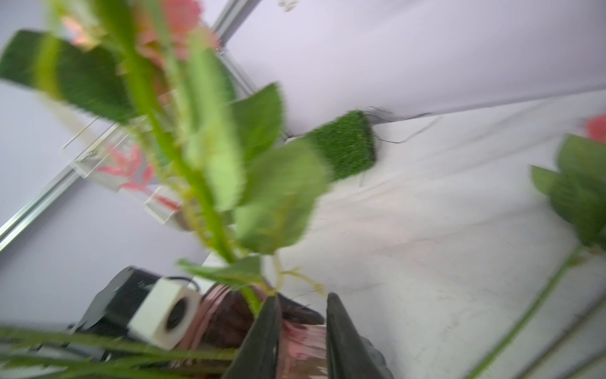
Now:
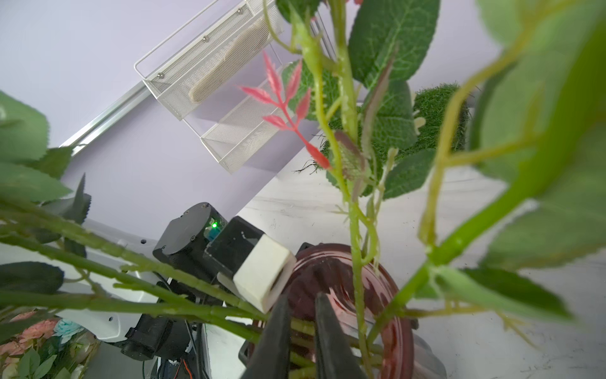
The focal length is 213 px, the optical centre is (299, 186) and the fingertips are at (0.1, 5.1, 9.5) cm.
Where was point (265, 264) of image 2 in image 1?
[159, 303]
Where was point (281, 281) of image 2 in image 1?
[186, 317]
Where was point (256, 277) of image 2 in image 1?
[150, 317]
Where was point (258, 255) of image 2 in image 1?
[153, 297]
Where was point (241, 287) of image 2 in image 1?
[136, 330]
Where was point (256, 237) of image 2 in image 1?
[152, 283]
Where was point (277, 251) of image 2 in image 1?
[171, 289]
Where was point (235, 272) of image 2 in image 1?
[129, 318]
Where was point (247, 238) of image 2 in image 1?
[144, 286]
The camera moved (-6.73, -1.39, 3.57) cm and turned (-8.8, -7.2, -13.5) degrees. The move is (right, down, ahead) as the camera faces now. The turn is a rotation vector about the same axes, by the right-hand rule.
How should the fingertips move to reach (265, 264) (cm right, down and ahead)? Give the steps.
Same point in image 1: (159, 303)
Lens distortion: small
With the camera's turn undone = (159, 303) rotated by (8.8, 7.2, 13.5) degrees = (184, 229)
Shift in x = 184 - 265 = -81 px
Pixels from centre = 184 - 299 = -115 px
Depth = (focal length · move right - pixels from centre · move ahead) / shift = (213 · (-6.73) - (-115) · 3.57) / (-81) = (-1433.49 - (-410.55)) / (-81) = -1022.94 / (-81) = 12.6 cm
Right of the camera ≈ -2.0 cm
Down from the camera ≈ 4.3 cm
Offset = (right, down, depth) - fingertips = (-2.0, 4.3, 12.6) - (0.1, 5.1, 9.5) = (-2.1, -0.8, 3.1) cm
Between the fingers? no
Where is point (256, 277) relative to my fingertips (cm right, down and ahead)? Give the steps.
Same point in image 1: (150, 317)
Lens distortion: small
With the camera's turn undone = (150, 317) rotated by (8.8, 7.2, 13.5) degrees = (176, 239)
Shift in x = 176 - 256 = -80 px
Pixels from centre = 176 - 299 = -123 px
Depth = (focal length · move right - pixels from centre · move ahead) / shift = (213 · (-6.73) - (-123) · 3.57) / (-80) = (-1433.49 - (-439.11)) / (-80) = -994.38 / (-80) = 12.4 cm
Right of the camera ≈ -2.5 cm
Down from the camera ≈ 5.0 cm
Offset = (right, down, depth) - fingertips = (-2.5, 5.0, 12.4) - (0.1, 5.1, 9.5) = (-2.6, -0.1, 2.9) cm
Between the fingers? no
